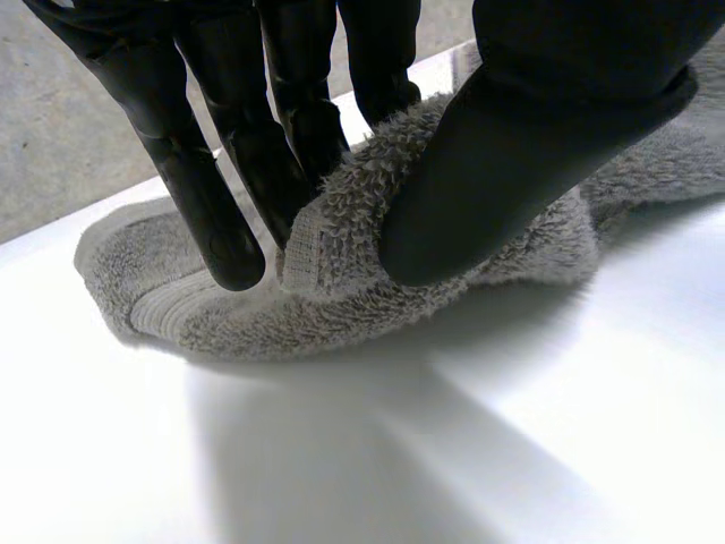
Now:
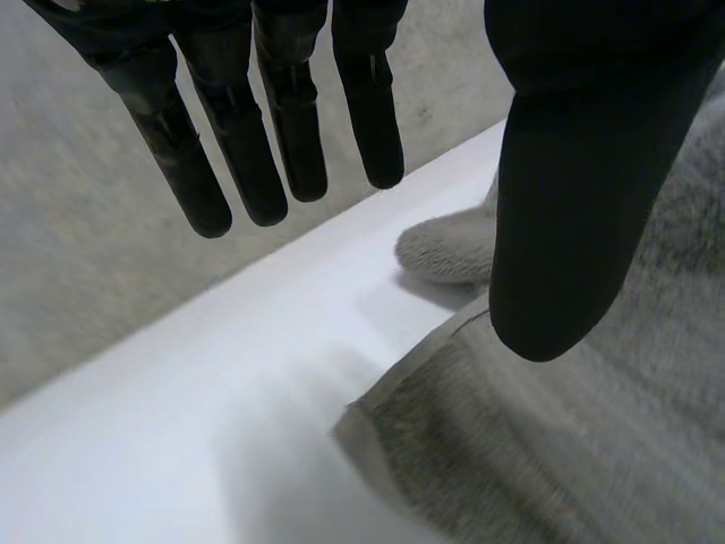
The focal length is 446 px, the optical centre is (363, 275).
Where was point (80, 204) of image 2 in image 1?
out of view
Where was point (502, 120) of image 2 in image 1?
hidden
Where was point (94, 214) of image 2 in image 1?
out of view
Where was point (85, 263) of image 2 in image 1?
out of view
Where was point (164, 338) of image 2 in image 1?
[13, 256]
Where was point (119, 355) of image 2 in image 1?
out of view
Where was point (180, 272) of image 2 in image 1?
[38, 194]
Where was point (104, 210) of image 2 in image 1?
out of view
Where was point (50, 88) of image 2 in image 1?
out of view
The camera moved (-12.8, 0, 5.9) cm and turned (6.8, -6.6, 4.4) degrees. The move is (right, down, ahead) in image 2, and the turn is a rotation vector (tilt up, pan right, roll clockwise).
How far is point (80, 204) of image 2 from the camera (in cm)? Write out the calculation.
Same point in image 1: out of view, so can't triangulate
Estimated depth ≈ 52.2 cm
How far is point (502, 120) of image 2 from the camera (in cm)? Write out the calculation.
Same point in image 1: hidden, so can't triangulate
Estimated depth ≈ 78.5 cm
